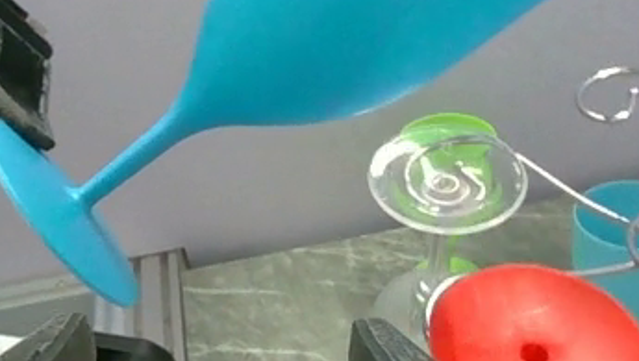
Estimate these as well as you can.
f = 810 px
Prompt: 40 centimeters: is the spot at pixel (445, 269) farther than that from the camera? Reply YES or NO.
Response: YES

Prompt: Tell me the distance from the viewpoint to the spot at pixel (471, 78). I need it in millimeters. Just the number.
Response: 816

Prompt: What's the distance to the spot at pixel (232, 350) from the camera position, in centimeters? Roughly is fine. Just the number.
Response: 75

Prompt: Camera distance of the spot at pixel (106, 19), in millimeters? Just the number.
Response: 706

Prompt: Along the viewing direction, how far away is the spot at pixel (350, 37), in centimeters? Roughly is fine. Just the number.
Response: 23

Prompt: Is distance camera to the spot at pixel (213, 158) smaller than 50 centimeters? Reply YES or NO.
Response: NO

